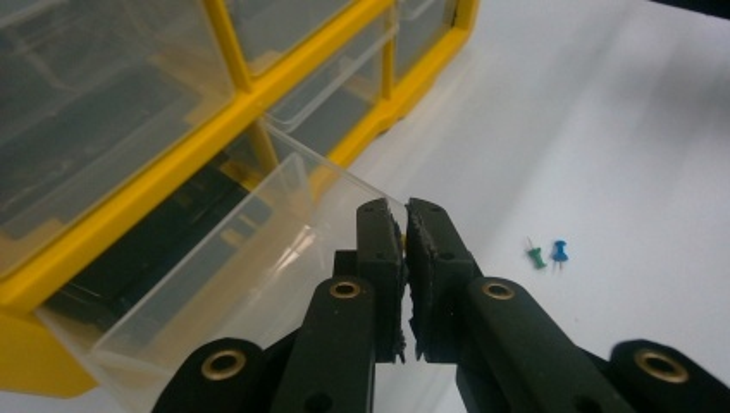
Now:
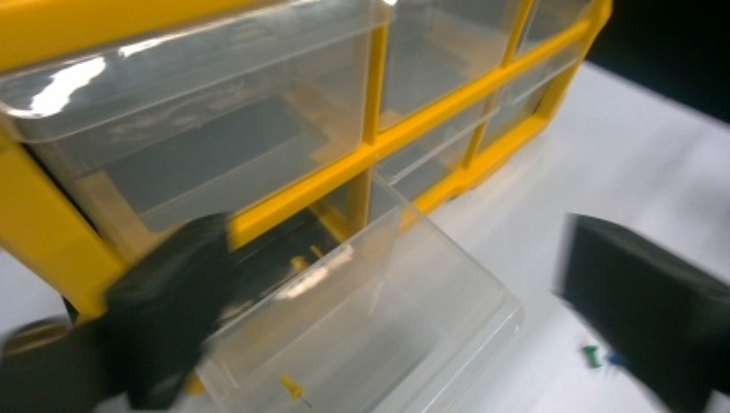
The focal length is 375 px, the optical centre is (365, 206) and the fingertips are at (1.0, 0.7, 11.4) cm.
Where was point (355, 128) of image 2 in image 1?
[224, 78]
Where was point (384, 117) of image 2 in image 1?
[256, 60]
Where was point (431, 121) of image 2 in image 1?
[316, 53]
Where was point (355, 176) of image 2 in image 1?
[243, 131]
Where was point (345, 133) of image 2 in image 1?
[219, 86]
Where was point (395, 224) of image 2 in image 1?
[302, 173]
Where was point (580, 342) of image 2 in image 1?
[525, 248]
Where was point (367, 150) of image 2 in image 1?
[246, 100]
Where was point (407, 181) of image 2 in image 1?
[314, 124]
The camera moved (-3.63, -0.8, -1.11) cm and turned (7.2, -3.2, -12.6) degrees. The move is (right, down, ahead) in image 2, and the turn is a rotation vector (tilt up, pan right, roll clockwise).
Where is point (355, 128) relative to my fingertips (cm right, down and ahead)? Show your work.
In image 1: (224, 78)
Lens distortion: small
Without the rotation = (224, 78) rotated by (-7.2, 3.2, 12.6) degrees = (276, 106)
Disparity in x = 276 − 355 = -79 px
Pixels from centre = 276 − 365 = -89 px
Depth = (focal length × move right − pixels from centre × move ahead) ÷ disparity = (375 × (-3.63) − (-89) × (-1.11)) ÷ (-79) = (-1361.25 − 98.79) ÷ (-79) = -1460.04 ÷ (-79) = 18.5 cm
Right of the camera = (x − centre x) × depth ÷ focal length = (355 − 365) × 18.5 ÷ 375 = -0.5 cm
Down from the camera = (y − centre y) × depth ÷ focal length = (128 − 206) × 18.5 ÷ 375 = -3.8 cm
Offset = (right, down, depth) − fingertips = (-0.5, -3.8, 18.5) − (1.0, 0.7, 11.4) = (-1.5, -4.5, 7.1) cm
Would the fingertips close on that exact spot? no
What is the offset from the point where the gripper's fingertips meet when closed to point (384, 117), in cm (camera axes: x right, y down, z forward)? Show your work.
In image 1: (256, 60)
Lens distortion: small
Without the rotation = (256, 60) rotated by (-7.2, 3.2, 12.6) degrees = (310, 96)
Disparity in x = 310 − 384 = -74 px
Pixels from centre = 310 − 365 = -55 px
Depth = (focal length × move right − pixels from centre × move ahead) ÷ disparity = (375 × (-3.63) − (-55) × (-1.11)) ÷ (-74) = (-1361.25 − 61.05) ÷ (-74) = -1422.3 ÷ (-74) = 19.2 cm
Right of the camera = (x − centre x) × depth ÷ focal length = (384 − 365) × 19.2 ÷ 375 = 1.0 cm
Down from the camera = (y − centre y) × depth ÷ focal length = (117 − 206) × 19.2 ÷ 375 = -4.6 cm
Offset = (right, down, depth) − fingertips = (1.0, -4.6, 19.2) − (1.0, 0.7, 11.4) = (0.0, -5.3, 7.8) cm
Would the fingertips close on that exact spot? no
